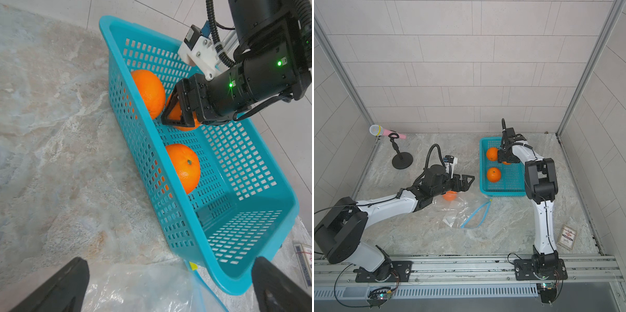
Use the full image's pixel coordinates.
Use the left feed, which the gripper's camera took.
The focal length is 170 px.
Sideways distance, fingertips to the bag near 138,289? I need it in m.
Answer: Looks like 0.038 m to the left.
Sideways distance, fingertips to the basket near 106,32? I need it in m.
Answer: Looks like 0.080 m to the left.
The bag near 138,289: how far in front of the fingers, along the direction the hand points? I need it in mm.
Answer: It's 61 mm.
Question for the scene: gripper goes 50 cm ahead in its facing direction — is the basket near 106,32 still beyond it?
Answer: Nope
